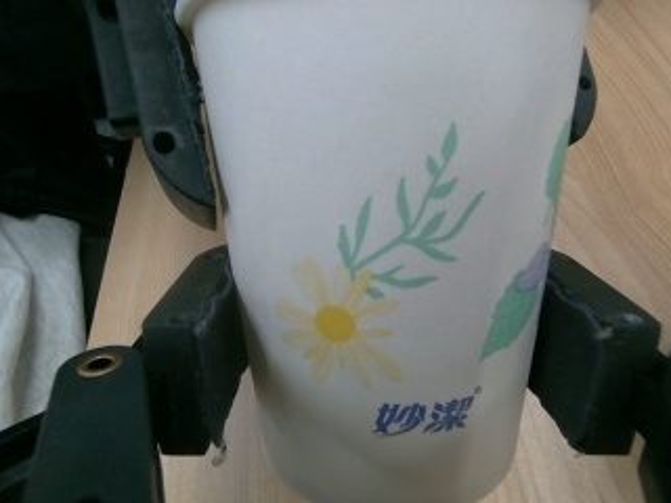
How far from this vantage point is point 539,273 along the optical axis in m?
0.074

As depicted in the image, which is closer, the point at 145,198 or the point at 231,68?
the point at 231,68

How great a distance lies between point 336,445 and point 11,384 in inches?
7.82

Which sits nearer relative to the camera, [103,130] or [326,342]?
[326,342]

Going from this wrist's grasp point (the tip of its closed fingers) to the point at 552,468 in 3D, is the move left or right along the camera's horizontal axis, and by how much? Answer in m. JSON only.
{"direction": "right", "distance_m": 0.065}

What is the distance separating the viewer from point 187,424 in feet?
0.233

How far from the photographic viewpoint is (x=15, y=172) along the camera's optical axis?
0.308m

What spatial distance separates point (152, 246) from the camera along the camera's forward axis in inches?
10.27

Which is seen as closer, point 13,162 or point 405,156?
point 405,156

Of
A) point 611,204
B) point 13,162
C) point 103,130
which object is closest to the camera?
point 611,204

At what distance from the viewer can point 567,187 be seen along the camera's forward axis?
222 millimetres

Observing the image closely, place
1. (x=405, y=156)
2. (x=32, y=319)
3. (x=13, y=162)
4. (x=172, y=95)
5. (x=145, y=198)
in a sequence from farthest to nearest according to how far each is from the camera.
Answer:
(x=13, y=162), (x=145, y=198), (x=32, y=319), (x=172, y=95), (x=405, y=156)

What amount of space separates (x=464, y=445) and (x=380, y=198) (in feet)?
0.158

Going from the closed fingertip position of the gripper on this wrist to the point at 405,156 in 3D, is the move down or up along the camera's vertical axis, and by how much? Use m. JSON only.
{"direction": "up", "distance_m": 0.019}

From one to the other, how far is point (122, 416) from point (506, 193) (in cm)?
5.8

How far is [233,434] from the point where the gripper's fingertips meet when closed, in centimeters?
11.4

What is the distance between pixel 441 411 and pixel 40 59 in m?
0.335

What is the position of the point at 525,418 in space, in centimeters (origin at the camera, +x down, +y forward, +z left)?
(6.1, 16.6, -7.0)

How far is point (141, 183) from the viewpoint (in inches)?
11.60

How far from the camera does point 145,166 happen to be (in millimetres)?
304

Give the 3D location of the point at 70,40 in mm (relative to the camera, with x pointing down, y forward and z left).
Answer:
(-135, 292, 170)

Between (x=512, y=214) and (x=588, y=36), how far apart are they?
29.0 centimetres

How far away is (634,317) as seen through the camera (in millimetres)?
68

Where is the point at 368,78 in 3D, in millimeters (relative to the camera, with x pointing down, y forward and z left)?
(-21, 54, -4)

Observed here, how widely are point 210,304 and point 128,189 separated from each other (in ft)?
0.826

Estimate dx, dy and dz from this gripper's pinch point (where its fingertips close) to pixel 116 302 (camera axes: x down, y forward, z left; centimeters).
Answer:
(2.1, 13.0, 12.6)

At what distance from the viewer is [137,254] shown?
259 mm
